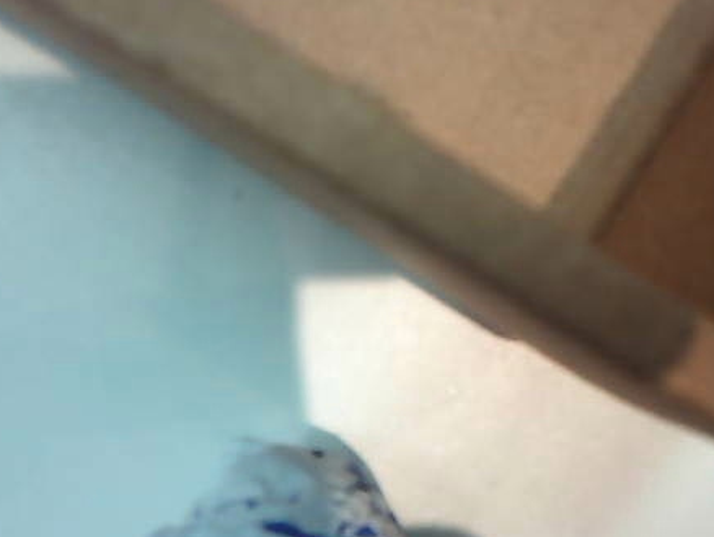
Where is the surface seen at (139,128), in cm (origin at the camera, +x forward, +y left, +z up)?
(10.6, 2.9, 1.9)

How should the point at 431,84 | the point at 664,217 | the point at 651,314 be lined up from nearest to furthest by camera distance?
the point at 651,314, the point at 664,217, the point at 431,84

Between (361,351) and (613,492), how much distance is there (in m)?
0.044

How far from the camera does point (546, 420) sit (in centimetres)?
10.7

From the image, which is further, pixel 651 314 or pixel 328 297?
pixel 328 297

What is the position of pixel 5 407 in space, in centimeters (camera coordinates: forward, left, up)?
(10.6, 4.8, -1.9)

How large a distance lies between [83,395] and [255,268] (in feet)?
0.095

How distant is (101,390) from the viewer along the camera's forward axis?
0.349 ft

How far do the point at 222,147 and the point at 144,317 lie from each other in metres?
0.026

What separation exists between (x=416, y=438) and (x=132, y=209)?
0.168ft

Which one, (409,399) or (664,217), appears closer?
(664,217)

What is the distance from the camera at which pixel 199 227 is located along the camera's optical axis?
0.106 metres

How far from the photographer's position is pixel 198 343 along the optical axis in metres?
0.106

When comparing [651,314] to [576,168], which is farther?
[576,168]

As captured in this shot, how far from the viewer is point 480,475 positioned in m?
0.107

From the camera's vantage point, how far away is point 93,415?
106 millimetres

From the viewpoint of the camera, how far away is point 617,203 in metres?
0.103

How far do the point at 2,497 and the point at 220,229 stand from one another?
0.047 m

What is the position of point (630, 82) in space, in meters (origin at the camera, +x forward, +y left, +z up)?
(0.104, -0.039, 0.027)

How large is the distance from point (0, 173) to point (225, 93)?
73 mm

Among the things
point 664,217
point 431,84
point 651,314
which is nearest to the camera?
point 651,314

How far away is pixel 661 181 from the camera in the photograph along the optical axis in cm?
9.1

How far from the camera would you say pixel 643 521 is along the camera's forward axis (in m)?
0.108
